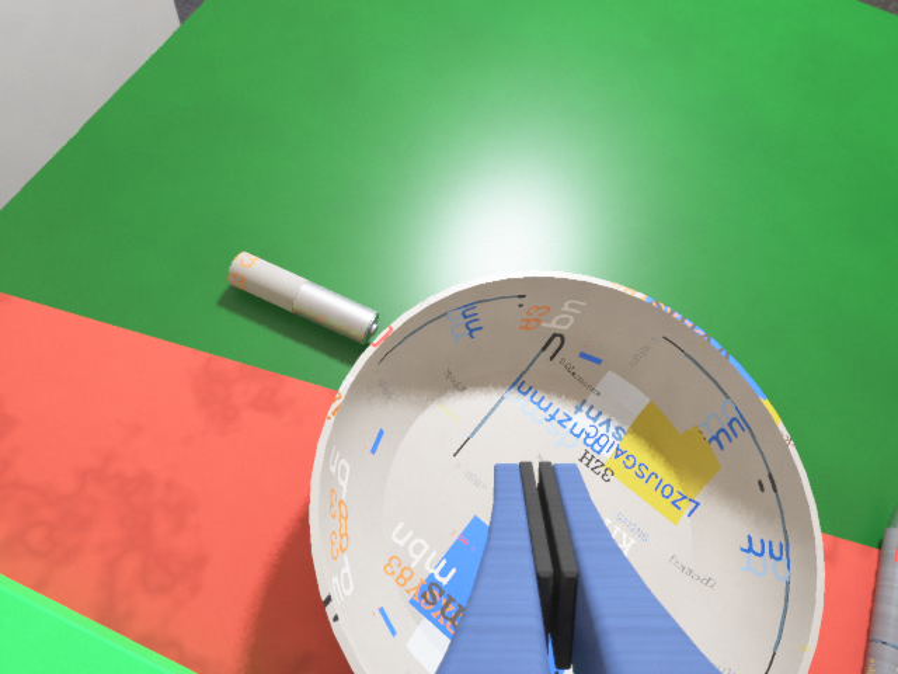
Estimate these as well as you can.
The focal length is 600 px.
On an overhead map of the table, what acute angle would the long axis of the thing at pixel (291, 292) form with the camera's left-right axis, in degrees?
23
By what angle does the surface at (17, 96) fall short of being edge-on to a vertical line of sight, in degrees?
0
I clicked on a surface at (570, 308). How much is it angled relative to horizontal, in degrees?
71
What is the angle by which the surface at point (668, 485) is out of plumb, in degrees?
90
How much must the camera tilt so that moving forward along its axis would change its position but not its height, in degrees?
63
